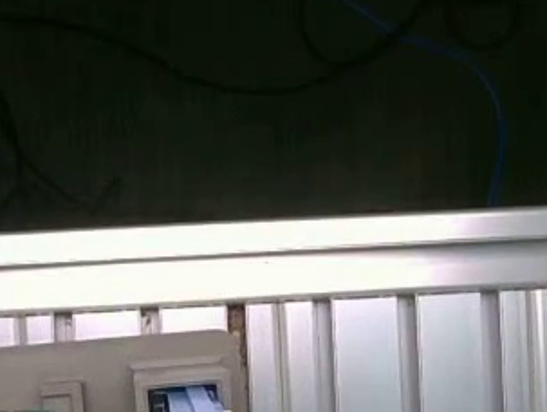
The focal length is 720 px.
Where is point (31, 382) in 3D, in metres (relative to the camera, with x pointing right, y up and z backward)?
(-0.106, -0.077, -0.296)

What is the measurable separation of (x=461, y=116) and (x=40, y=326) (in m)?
1.040

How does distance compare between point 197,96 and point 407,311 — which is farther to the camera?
point 197,96

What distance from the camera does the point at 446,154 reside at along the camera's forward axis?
4.061ft

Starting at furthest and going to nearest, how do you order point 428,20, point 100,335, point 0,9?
point 428,20, point 0,9, point 100,335

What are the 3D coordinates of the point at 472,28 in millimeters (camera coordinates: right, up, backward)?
(316, 283, -1261)

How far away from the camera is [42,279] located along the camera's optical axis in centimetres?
31.3

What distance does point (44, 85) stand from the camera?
1123 mm

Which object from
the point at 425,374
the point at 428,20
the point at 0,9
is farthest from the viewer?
the point at 428,20

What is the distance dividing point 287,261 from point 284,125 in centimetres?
86.8

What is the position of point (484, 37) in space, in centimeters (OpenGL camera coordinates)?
(33.7, 26.9, -126.4)

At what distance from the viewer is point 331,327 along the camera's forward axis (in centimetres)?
33.4

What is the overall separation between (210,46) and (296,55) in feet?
0.460

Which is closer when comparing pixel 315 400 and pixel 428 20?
pixel 315 400

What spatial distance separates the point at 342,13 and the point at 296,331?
968 millimetres

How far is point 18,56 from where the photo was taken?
1121mm

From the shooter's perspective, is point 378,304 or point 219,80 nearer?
point 378,304

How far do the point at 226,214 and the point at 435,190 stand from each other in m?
0.348

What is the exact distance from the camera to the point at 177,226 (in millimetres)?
326

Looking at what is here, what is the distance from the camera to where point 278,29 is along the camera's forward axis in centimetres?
120.0

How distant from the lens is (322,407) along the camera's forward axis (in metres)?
0.328

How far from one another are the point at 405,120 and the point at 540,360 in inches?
35.75

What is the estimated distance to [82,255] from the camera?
1.037 feet
